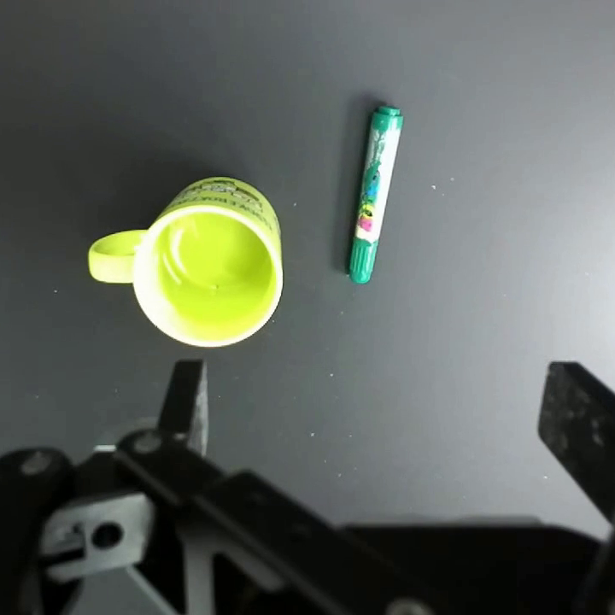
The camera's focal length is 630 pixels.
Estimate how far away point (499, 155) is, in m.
0.421
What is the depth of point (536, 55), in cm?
39.7
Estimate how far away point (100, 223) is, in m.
0.448
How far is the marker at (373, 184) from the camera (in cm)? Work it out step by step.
Physical size ≈ 11.9 cm
Edge pixels: (354, 282), (389, 107)
Size in pixels = √((389 − 354)² + (282 − 107)²) = 178 px
Distance = focal length × physical size ÷ size in pixels = 630 × 11.9 ÷ 178 = 42.1 cm
